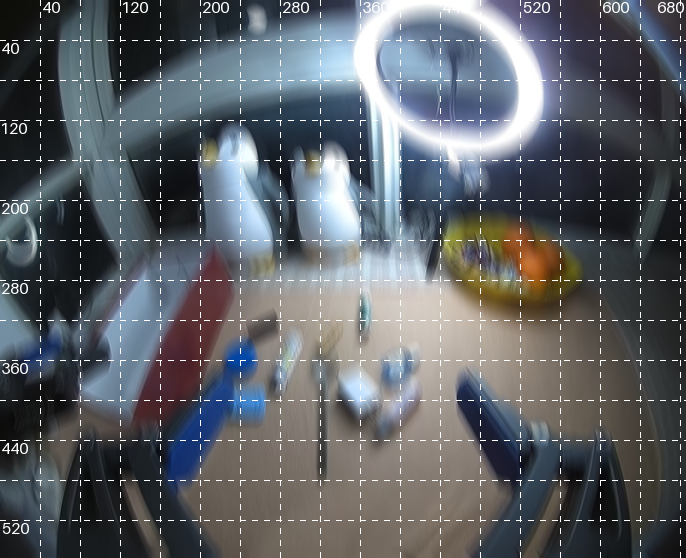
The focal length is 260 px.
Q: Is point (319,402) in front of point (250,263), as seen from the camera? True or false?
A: True.
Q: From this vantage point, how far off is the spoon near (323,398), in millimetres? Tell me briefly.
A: Around 317 mm.
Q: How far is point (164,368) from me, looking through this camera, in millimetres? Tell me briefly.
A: The depth is 263 mm.
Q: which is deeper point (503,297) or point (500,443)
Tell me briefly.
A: The farther one is point (503,297).
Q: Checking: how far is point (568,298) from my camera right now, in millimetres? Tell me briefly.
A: Roughly 382 mm.
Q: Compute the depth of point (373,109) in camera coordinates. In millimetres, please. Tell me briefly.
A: Roughly 382 mm.
